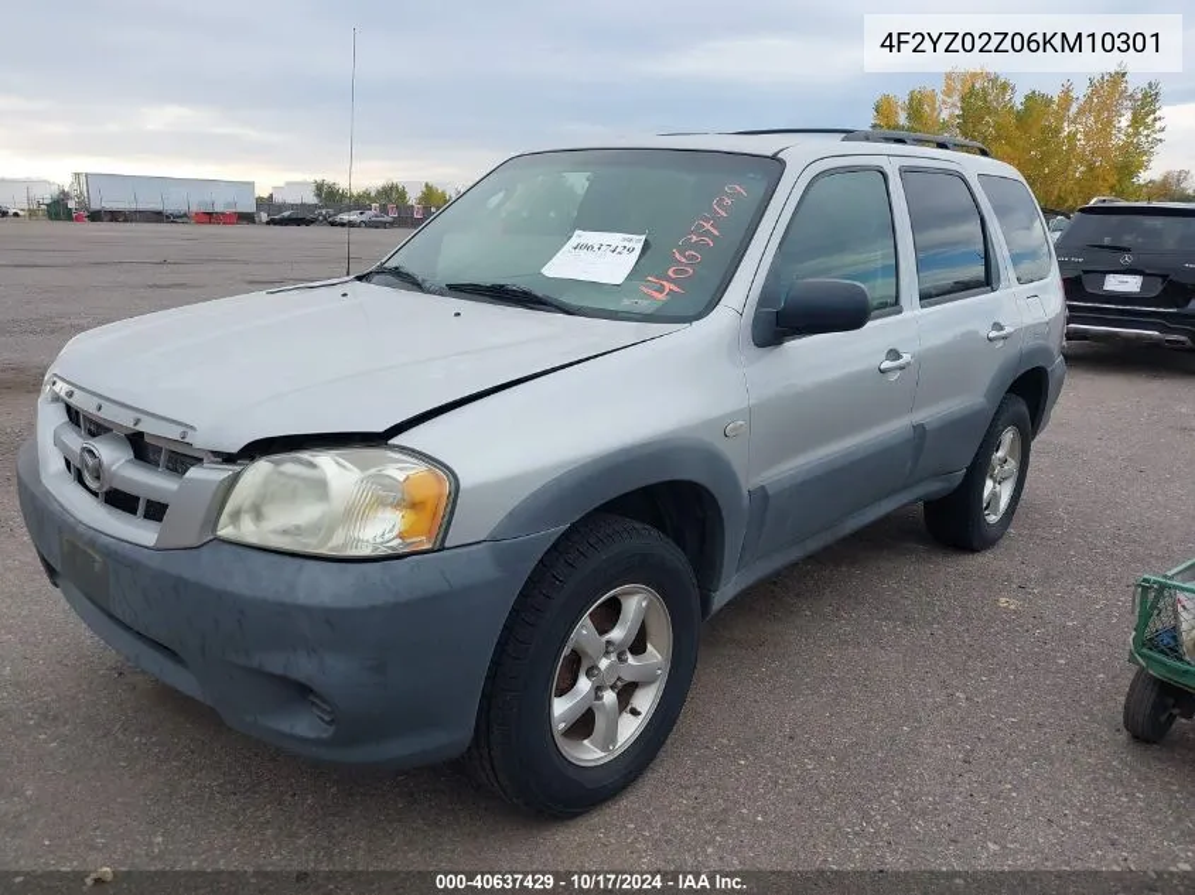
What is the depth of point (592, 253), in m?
3.32
